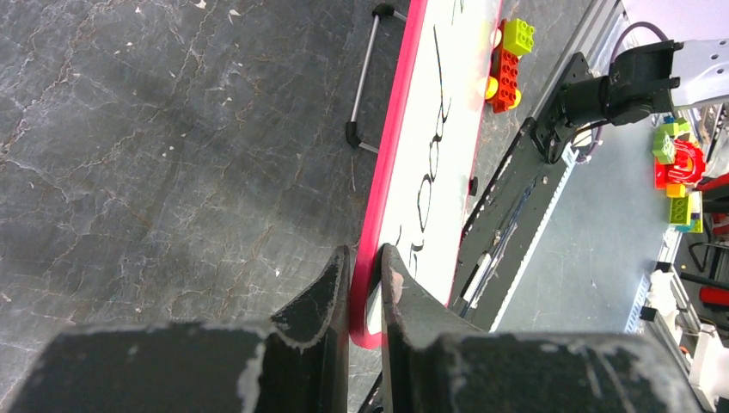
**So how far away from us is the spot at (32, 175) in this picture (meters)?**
0.237 meters

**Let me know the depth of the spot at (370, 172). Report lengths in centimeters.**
38.2 centimeters

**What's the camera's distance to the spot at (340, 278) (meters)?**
0.108 meters

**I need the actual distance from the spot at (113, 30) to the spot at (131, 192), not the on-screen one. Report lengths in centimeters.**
11.5 centimeters

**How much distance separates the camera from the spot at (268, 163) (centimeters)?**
32.3 centimeters

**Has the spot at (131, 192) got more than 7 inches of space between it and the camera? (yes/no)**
yes

